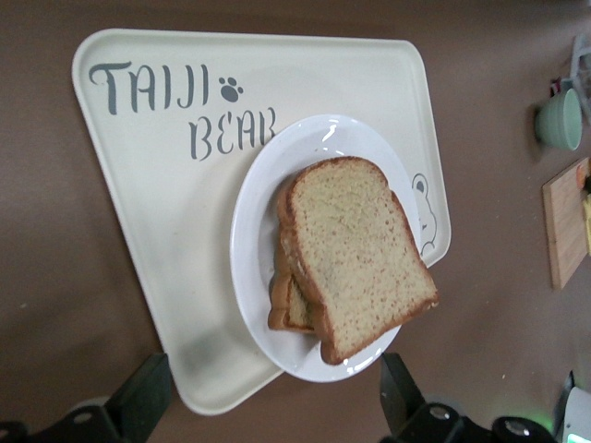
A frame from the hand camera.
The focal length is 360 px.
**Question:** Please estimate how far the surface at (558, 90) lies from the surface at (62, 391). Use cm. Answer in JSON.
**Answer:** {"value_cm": 101.7}

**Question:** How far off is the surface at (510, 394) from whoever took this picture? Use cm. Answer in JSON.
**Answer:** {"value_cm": 61.5}

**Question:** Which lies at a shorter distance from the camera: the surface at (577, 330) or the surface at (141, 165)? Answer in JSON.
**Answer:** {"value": "surface at (141, 165)"}

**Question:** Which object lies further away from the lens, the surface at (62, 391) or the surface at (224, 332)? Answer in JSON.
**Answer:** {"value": "surface at (224, 332)"}

